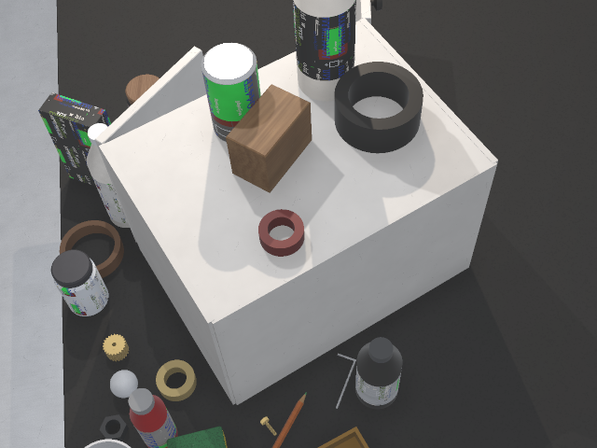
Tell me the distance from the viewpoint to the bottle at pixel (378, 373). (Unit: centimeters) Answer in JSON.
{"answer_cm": 106.5}
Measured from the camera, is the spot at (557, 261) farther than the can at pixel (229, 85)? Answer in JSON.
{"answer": true}
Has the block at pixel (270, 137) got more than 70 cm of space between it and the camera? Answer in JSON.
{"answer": true}
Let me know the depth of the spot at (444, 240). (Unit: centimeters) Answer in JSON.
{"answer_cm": 113.2}
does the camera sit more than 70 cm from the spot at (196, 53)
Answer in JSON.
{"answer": true}
